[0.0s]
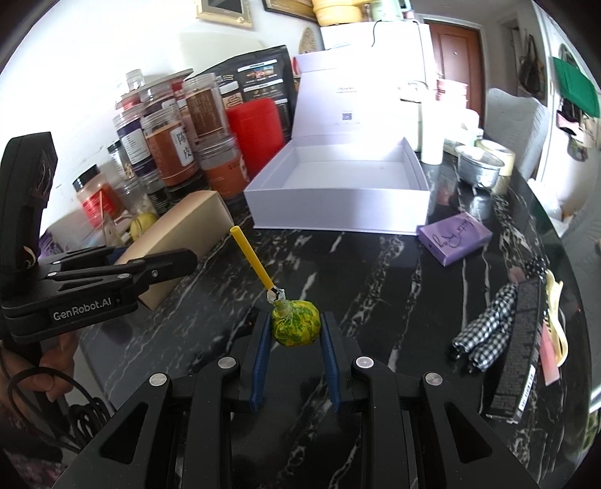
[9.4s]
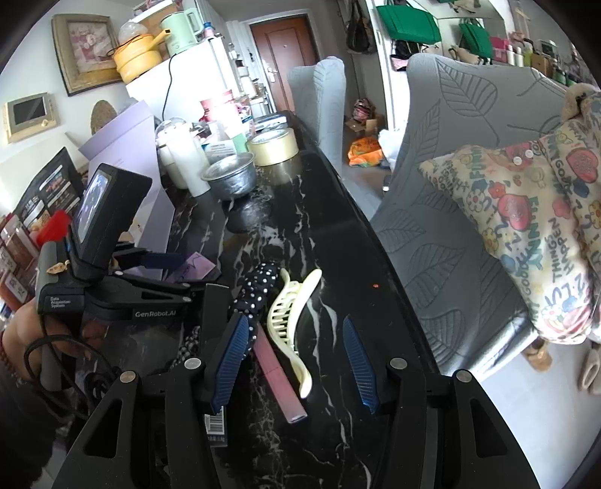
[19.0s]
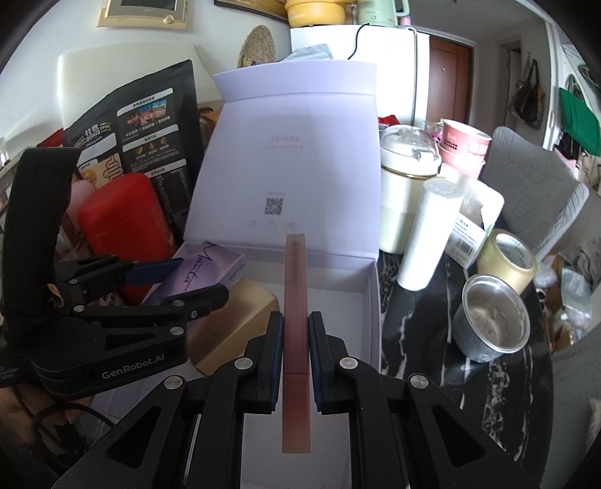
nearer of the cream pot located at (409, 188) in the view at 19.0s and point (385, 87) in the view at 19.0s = The cream pot located at (409, 188) in the view at 19.0s
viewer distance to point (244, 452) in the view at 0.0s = 121 mm
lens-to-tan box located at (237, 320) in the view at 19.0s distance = 195 mm
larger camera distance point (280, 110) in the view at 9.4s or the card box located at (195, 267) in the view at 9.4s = Point (280, 110) in the view at 9.4s
